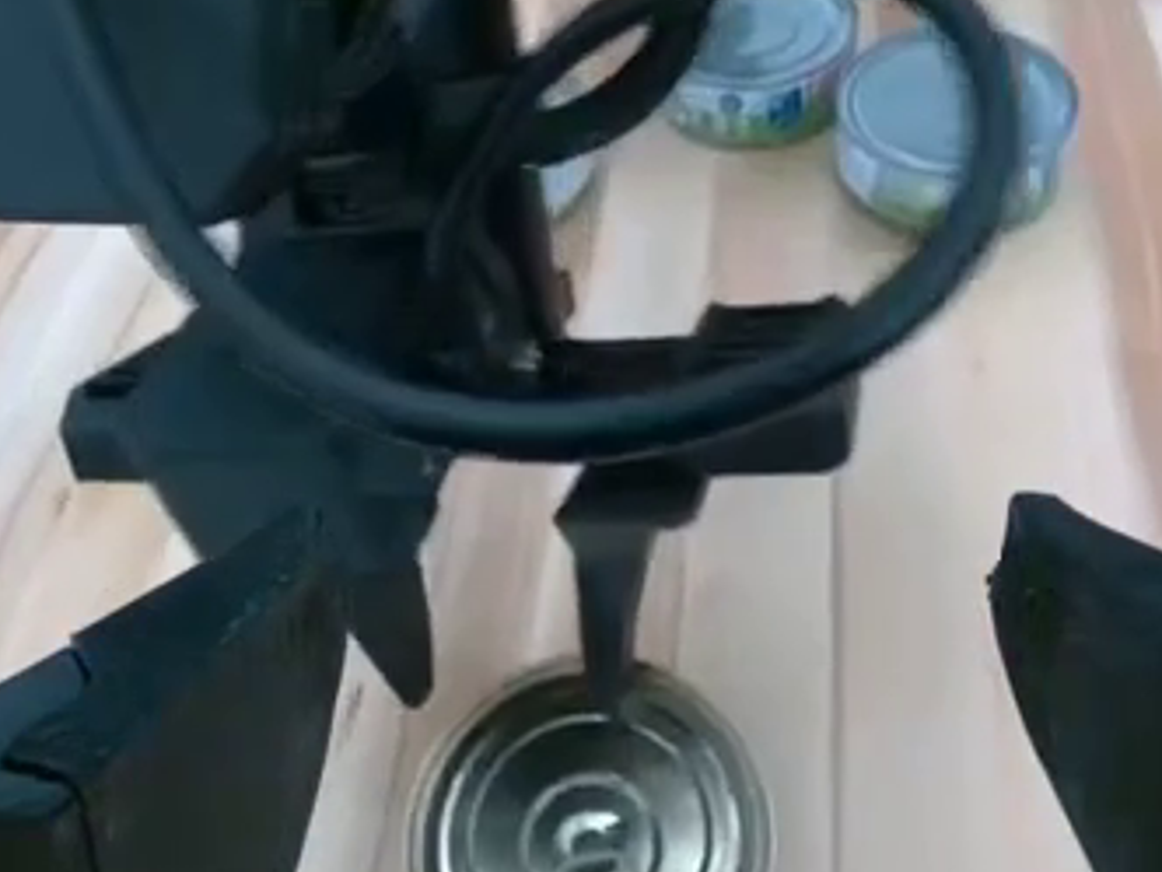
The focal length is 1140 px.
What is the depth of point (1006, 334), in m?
0.392
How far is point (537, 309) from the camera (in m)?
0.242
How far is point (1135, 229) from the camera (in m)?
0.414
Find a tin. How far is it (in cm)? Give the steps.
Location: (589, 856)
Edge pixels: (411, 822), (768, 822)
Span in the image = 768 - 411 = 357 px
Physical span: about 8.6 cm
Distance = focal length * physical span / span in the image = 1140 * 8.6 / 357 = 27.5 cm
